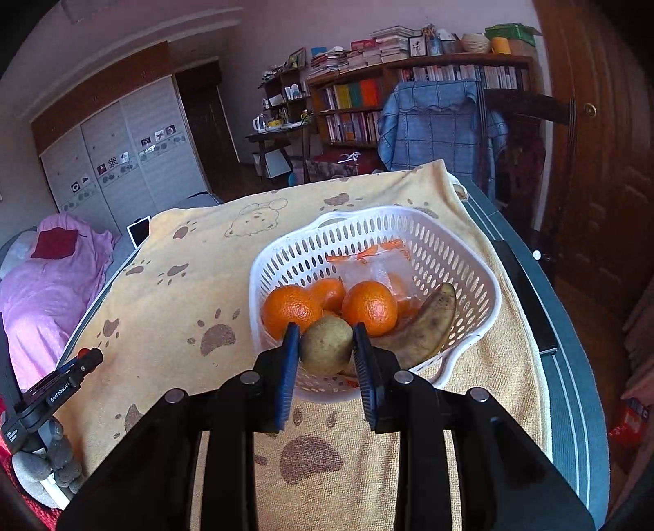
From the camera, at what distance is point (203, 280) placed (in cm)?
32.5

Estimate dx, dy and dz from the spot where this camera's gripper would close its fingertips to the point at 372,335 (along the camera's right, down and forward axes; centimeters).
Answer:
(3.1, 0.8, 3.1)

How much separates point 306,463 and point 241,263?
0.268m

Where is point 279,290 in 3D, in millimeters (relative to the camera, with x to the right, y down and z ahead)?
(-30, 15, 167)

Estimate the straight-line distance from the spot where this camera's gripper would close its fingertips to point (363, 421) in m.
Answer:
0.086

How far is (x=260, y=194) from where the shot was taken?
49.4 cm

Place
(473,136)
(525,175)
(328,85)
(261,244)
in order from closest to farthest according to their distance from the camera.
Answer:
(261,244) < (525,175) < (473,136) < (328,85)

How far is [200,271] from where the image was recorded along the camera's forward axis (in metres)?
0.344

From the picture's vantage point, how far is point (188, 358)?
0.760 feet

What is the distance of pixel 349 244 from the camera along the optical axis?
0.252 metres

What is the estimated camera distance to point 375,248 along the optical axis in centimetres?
22.9

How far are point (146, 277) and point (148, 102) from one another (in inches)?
142.87

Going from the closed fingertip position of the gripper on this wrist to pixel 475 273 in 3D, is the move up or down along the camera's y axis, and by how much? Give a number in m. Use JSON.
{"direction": "up", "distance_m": 0.032}

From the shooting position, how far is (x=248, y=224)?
42.0cm

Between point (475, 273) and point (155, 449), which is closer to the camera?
point (155, 449)

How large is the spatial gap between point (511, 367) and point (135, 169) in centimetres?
399.9

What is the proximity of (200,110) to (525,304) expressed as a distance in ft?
19.236

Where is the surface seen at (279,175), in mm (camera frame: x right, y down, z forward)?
(-577, -1201, 3092)

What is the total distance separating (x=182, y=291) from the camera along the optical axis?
318 mm

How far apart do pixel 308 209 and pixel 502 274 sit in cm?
31.1

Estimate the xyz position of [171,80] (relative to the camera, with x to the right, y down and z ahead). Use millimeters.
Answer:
(-2128, -2602, 2268)

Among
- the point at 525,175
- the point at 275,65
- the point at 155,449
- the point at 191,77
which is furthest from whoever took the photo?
the point at 191,77

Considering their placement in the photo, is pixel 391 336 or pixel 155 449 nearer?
pixel 155 449

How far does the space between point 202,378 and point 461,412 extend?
229 millimetres

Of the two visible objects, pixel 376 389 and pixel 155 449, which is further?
pixel 376 389

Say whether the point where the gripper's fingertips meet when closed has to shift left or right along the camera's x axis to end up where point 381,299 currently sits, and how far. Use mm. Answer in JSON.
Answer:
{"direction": "right", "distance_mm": 36}

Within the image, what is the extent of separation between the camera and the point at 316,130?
73.52 inches
